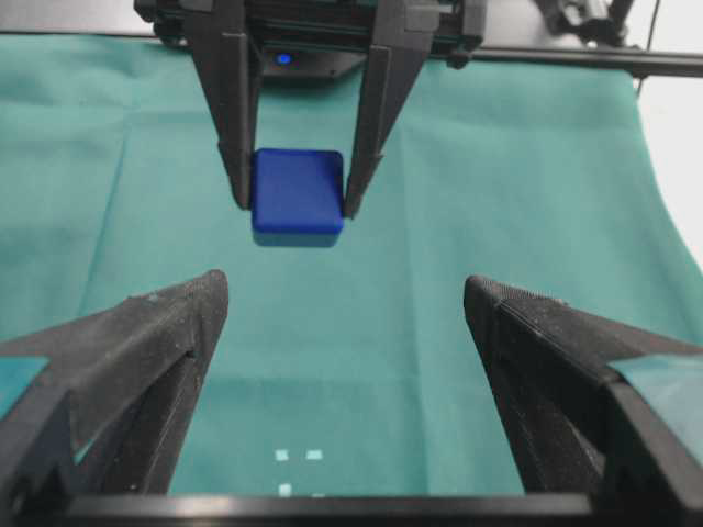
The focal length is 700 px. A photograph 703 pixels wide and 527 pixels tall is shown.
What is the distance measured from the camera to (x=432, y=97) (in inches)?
26.05

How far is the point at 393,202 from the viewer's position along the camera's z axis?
580mm

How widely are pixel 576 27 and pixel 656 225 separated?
0.279 m

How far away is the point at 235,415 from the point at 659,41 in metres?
0.597

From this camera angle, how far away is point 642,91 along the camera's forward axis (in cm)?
69.0

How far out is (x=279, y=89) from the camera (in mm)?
654

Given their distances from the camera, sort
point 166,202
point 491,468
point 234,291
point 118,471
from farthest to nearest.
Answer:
point 166,202 → point 234,291 → point 491,468 → point 118,471

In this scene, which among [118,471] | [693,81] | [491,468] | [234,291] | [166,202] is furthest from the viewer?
[693,81]

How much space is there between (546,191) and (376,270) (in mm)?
175

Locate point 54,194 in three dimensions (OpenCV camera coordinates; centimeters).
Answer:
(-23.1, -5.2, 56.5)

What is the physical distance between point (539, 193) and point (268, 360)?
278 mm

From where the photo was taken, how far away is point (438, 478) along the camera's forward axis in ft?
1.449

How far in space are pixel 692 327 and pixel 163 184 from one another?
16.90 inches

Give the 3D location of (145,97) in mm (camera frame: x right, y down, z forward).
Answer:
(-178, -149, 639)

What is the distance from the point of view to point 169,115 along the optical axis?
2.057ft

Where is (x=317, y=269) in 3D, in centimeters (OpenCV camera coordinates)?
(-1.6, 0.8, 53.5)

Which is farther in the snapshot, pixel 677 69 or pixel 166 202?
pixel 677 69

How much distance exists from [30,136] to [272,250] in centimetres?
24.5

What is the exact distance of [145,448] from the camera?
12.3 cm

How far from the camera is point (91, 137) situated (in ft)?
1.987

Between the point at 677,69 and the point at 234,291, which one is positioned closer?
the point at 234,291

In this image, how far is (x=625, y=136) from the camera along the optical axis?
0.647 m

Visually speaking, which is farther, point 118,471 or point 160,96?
point 160,96
